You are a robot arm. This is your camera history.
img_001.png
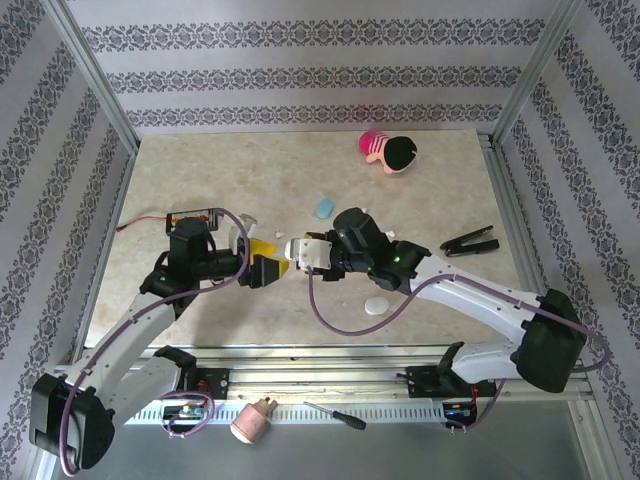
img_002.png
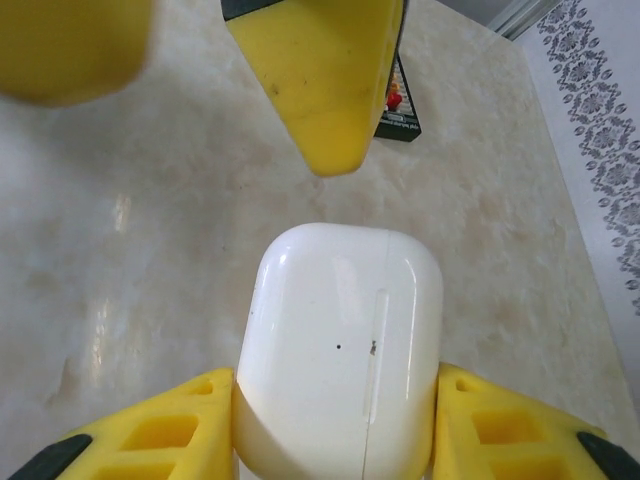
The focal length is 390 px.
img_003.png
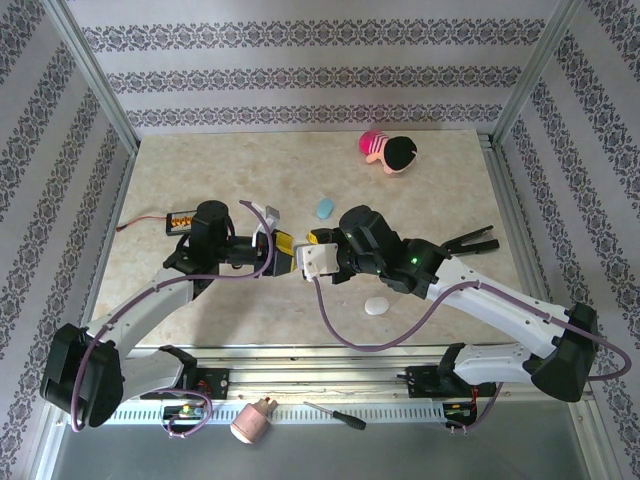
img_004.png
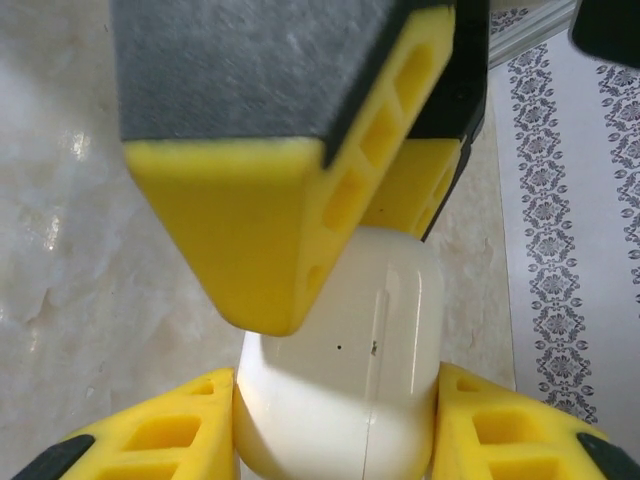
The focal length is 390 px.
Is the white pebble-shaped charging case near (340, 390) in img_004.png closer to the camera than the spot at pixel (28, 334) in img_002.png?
Yes
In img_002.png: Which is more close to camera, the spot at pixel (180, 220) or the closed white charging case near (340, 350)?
closed white charging case near (340, 350)
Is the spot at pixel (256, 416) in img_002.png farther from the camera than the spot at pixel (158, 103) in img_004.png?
Yes
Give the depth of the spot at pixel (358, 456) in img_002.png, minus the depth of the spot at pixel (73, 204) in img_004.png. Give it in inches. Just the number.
-7.9
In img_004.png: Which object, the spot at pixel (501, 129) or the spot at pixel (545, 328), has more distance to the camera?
spot at pixel (501, 129)
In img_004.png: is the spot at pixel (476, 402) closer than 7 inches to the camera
Yes
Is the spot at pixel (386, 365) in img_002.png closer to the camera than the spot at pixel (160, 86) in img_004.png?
No
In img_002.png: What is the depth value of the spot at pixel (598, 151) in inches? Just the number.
22.3
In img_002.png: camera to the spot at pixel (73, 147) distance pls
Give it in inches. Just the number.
10.6
